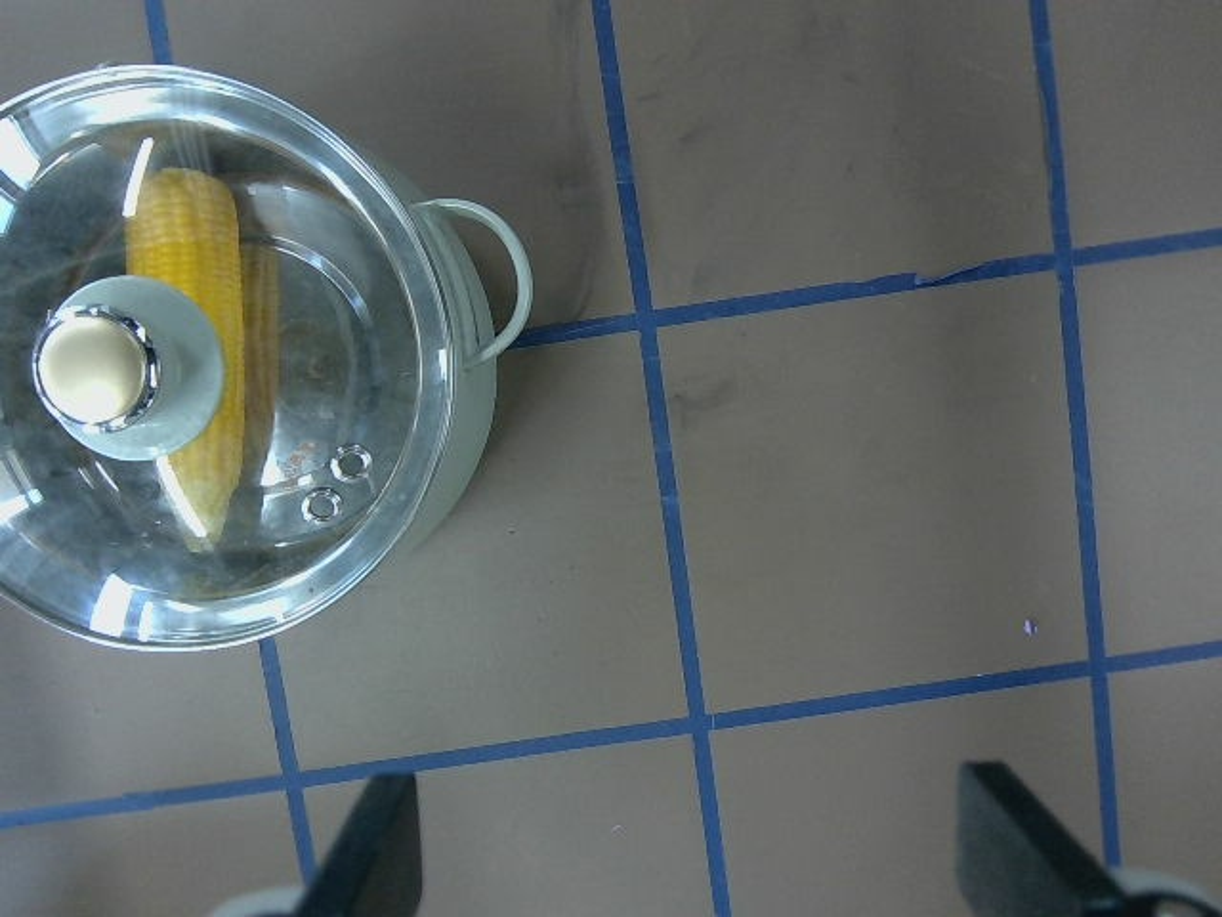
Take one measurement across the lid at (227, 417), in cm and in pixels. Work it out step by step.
Real size ~ 23.3 cm
Endpoints: (227, 79), (227, 642)
Size in pixels = 642 - 79 = 563 px
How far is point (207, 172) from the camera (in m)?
0.40
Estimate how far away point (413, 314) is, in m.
0.38
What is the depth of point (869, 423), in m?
0.50
